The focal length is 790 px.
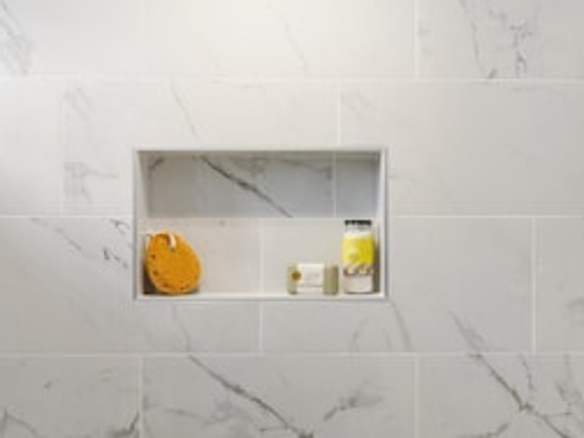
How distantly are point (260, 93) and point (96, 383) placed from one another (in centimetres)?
71

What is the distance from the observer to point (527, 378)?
65.5 inches

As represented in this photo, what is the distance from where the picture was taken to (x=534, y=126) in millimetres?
1722

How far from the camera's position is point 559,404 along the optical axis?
5.44 ft

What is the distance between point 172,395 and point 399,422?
50 centimetres

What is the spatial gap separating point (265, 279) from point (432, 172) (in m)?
0.45

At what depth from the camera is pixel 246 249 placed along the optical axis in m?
1.83

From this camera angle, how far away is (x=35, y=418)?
1.67m

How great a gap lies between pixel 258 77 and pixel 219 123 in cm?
13

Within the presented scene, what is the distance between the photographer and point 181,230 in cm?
183

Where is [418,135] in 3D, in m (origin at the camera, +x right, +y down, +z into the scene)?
(0.27, -0.17, 1.72)

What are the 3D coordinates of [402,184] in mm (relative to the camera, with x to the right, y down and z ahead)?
(238, -71, 1708)

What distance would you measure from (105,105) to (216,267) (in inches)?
16.7

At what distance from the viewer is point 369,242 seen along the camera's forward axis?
1.75 meters

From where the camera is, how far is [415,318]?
1.68m

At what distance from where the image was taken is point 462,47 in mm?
1740

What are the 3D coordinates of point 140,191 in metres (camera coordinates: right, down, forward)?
(-0.33, -0.05, 1.74)

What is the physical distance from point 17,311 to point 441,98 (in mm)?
1018
